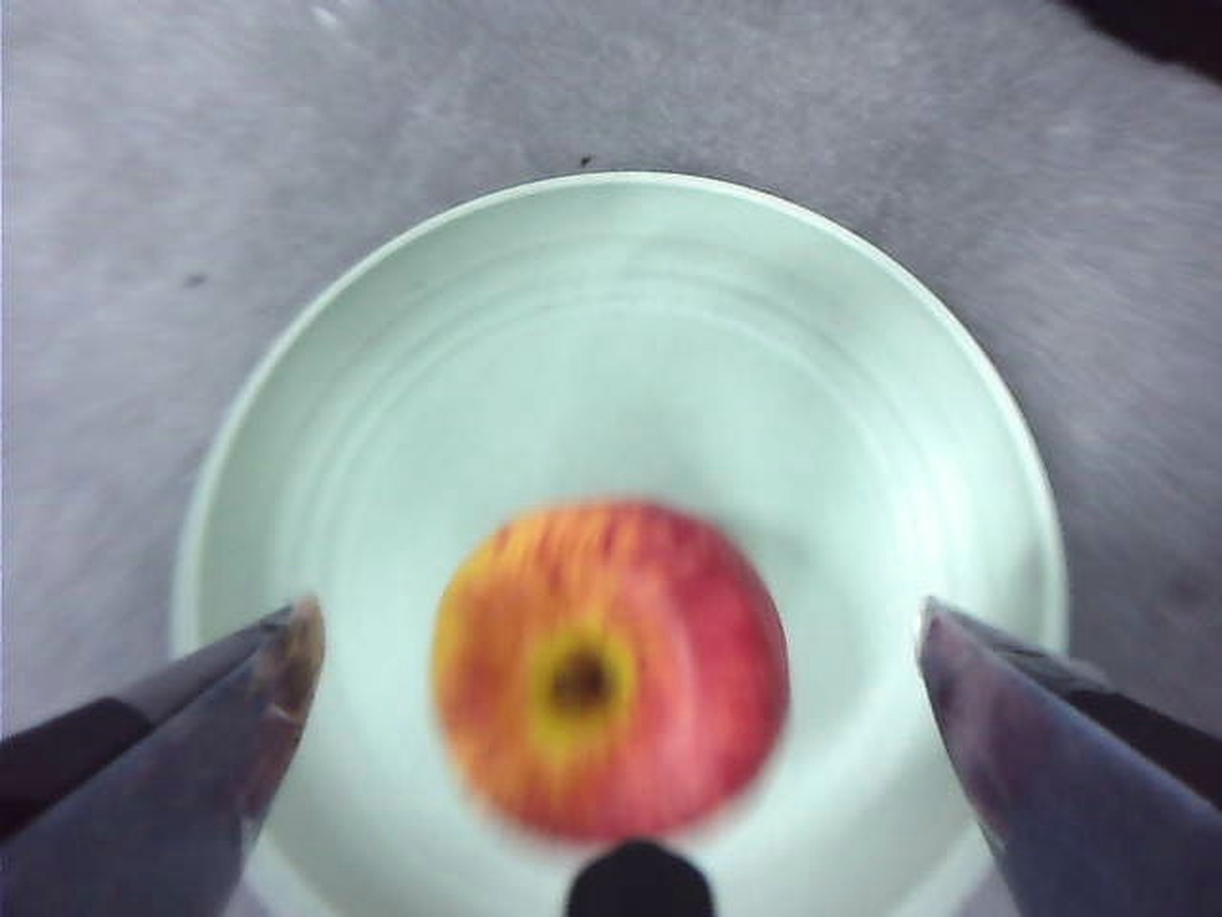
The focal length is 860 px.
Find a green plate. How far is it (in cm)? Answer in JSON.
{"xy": [684, 342], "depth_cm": 22.9}
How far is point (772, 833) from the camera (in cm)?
19.6
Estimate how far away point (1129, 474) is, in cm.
20.9
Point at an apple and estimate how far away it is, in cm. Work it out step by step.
Pixel: (613, 673)
Edge pixels: (435, 689), (784, 650)
Size in pixels = sqrt((784 - 435)^2 + (689 - 650)^2) = 351 px
Actual size: about 6.4 cm
Depth = focal length * actual size / size in pixels = 860 * 6.4 / 351 = 15.7 cm
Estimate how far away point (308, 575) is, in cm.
22.9
